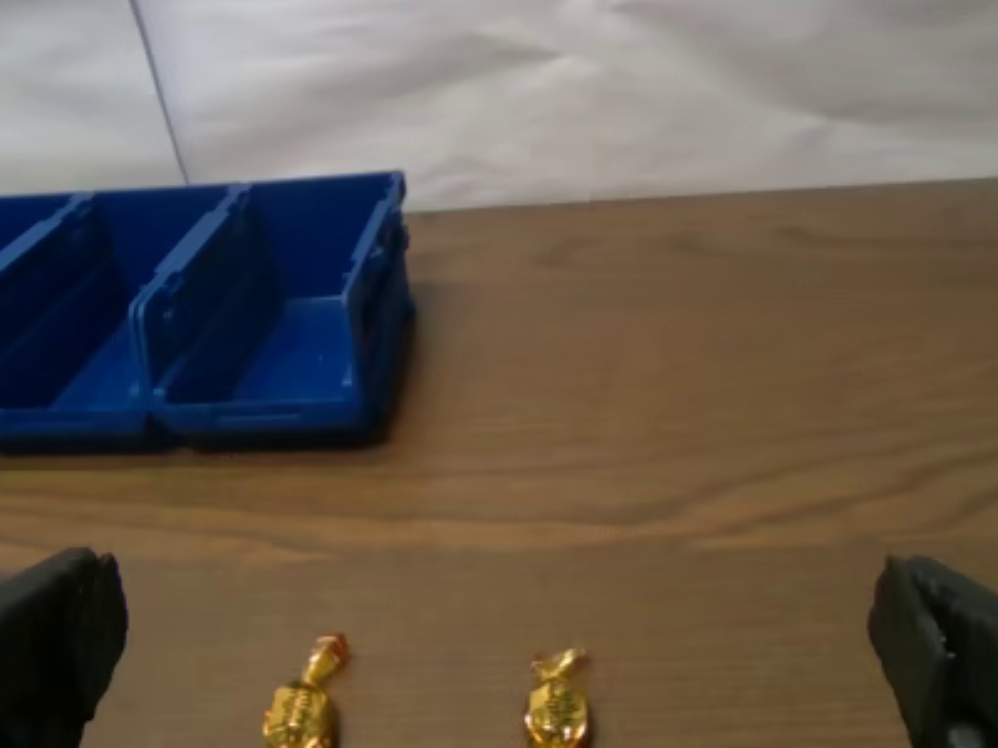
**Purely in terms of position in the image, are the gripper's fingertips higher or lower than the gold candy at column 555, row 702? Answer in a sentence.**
The gripper's fingertips are higher in the image.

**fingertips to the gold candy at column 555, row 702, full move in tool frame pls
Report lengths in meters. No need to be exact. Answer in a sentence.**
Relative to the gripper's fingertips, the gold candy at column 555, row 702 is positioned 0.01 m right, 0.16 m down and 0.10 m forward.

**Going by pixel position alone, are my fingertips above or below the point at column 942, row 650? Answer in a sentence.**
In the image, the fingertips are above the point at column 942, row 650.

